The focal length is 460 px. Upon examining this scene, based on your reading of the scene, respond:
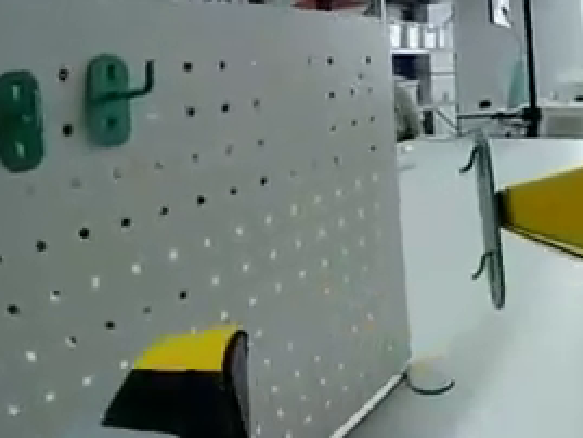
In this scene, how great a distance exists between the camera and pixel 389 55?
391 millimetres

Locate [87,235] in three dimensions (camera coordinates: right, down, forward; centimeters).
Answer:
(-10.8, 1.3, 22.4)

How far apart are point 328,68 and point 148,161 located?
164mm

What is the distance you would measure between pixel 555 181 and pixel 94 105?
0.207m

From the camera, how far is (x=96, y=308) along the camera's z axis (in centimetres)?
23.2

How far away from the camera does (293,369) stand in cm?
35.3

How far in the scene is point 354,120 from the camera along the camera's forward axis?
0.368 m

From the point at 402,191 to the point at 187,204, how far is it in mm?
1001

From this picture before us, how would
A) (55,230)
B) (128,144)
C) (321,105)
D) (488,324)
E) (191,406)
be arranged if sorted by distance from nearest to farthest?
(191,406) < (55,230) < (128,144) < (321,105) < (488,324)

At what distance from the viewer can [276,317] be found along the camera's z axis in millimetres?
333

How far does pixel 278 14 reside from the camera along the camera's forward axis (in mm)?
290

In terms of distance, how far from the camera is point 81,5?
0.196m

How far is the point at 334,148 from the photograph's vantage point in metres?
0.356

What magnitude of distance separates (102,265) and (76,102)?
8.2 cm

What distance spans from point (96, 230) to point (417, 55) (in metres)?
4.087

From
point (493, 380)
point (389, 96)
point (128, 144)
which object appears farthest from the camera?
point (493, 380)

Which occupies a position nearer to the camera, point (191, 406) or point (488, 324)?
point (191, 406)

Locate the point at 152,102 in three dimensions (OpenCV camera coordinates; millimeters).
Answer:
(-78, -58, 239)

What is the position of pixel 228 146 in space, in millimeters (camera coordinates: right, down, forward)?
(-40, -43, 282)

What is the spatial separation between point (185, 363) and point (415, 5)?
15.398 feet

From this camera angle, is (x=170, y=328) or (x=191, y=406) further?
(x=170, y=328)

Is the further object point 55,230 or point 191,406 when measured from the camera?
point 55,230

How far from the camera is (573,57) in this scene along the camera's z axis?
4291mm
